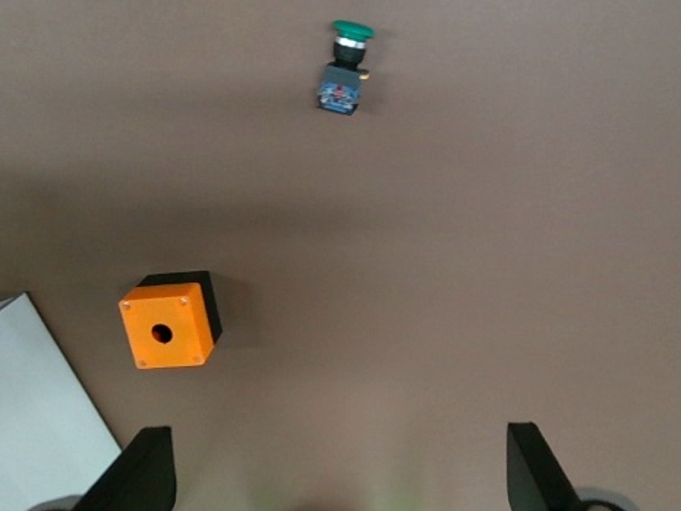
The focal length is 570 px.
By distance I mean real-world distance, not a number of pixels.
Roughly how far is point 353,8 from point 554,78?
195 mm

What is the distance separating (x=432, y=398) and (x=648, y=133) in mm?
363

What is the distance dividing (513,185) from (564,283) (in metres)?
0.122

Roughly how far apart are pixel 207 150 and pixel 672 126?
451 mm

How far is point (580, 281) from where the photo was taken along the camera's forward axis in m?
0.577

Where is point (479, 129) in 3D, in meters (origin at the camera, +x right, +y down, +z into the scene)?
(0.134, -0.121, 0.531)

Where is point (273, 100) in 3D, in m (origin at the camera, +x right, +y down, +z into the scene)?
(-0.064, -0.149, 0.542)

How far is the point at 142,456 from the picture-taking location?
0.137m

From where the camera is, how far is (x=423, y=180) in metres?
0.556

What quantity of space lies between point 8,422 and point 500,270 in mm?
510

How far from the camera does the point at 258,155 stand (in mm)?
565

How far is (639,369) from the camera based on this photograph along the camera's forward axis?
60.9 centimetres

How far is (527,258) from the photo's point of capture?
1.883 ft

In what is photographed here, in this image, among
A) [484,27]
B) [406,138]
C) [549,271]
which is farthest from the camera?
[549,271]

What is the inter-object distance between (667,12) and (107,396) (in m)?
0.719

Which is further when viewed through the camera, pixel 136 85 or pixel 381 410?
pixel 381 410

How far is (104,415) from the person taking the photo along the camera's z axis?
27.95 inches

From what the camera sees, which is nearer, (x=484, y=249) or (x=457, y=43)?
(x=457, y=43)

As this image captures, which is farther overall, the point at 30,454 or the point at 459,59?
the point at 30,454

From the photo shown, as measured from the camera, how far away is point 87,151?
22.99 inches

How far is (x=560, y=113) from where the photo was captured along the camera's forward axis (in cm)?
51.6

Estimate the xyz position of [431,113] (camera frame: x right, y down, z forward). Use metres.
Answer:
(0.087, -0.136, 0.530)

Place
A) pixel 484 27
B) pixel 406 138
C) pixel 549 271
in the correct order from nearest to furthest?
pixel 484 27, pixel 406 138, pixel 549 271
